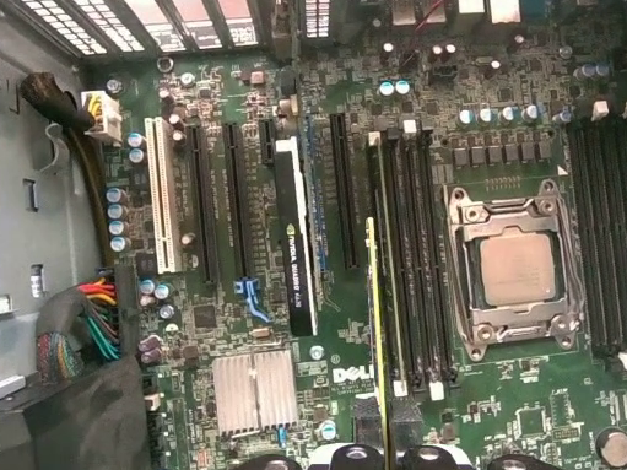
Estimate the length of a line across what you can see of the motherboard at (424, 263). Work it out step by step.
Real size ≈ 27.2 cm
Opposite edges: (138, 286), (601, 249)
Size in the image = √((601 - 138)² + (286 - 249)²) = 464 px
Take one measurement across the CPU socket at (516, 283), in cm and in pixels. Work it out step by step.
Real size ≈ 8.3 cm
Opposite edges: (505, 201), (524, 341)
Size in the image = √((524 - 505)² + (341 - 201)²) = 141 px
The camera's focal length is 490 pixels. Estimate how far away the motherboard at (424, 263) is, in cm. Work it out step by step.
Depth = focal length × real size / size in the image = 490 × 27.2 / 464 = 28.7 cm
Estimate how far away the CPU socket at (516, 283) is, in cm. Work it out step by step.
Depth = focal length × real size / size in the image = 490 × 8.3 / 141 = 28.8 cm
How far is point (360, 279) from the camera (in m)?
0.28
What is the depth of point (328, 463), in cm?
11.2
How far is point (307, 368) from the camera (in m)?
0.28
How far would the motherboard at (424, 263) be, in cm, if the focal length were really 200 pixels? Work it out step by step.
Depth = focal length × real size / size in the image = 200 × 27.2 / 464 = 11.7 cm
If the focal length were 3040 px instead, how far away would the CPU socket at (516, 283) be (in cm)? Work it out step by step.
Depth = focal length × real size / size in the image = 3040 × 8.3 / 141 = 179.0 cm
